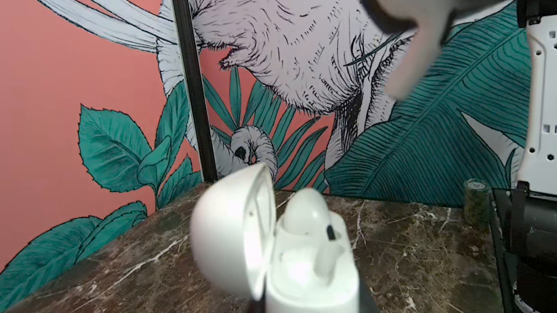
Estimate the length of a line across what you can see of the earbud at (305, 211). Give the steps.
True size ≈ 1.2 cm
Edges: (286, 208), (329, 215)
Size in the image = √((329 - 286)² + (215 - 208)²) = 44 px
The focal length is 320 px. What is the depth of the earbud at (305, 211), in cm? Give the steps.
Depth = focal length × true size / size in the image = 320 × 1.2 / 44 = 8.7 cm
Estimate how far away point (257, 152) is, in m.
0.915
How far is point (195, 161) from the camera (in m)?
0.967
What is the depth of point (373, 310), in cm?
7.9
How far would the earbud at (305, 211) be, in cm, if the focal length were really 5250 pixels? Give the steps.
Depth = focal length × true size / size in the image = 5250 × 1.2 / 44 = 143.2 cm
